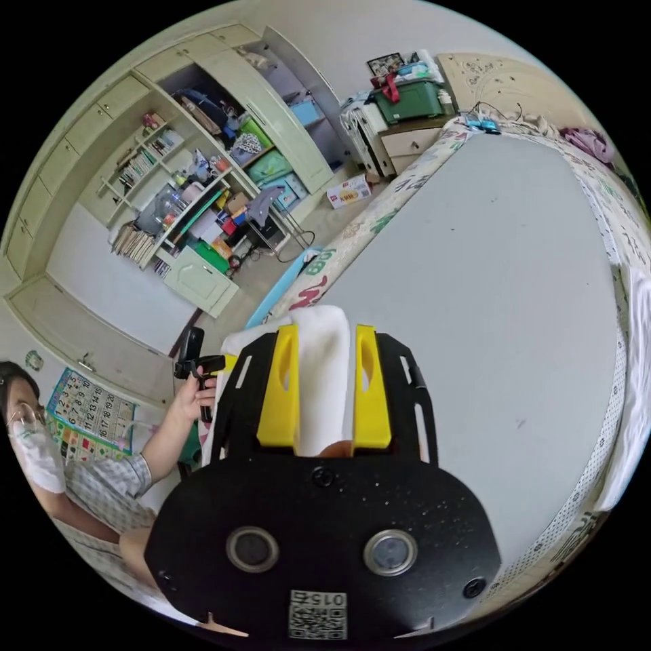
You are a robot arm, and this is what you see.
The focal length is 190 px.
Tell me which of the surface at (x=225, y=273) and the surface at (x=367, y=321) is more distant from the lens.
surface at (x=225, y=273)
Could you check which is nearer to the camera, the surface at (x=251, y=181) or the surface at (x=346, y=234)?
surface at (x=346, y=234)
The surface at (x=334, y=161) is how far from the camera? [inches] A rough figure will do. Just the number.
67
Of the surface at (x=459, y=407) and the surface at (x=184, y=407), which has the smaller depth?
surface at (x=459, y=407)
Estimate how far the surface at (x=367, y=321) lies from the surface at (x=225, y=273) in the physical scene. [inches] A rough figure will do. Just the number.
78
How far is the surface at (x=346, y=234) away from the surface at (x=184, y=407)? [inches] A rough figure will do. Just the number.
20
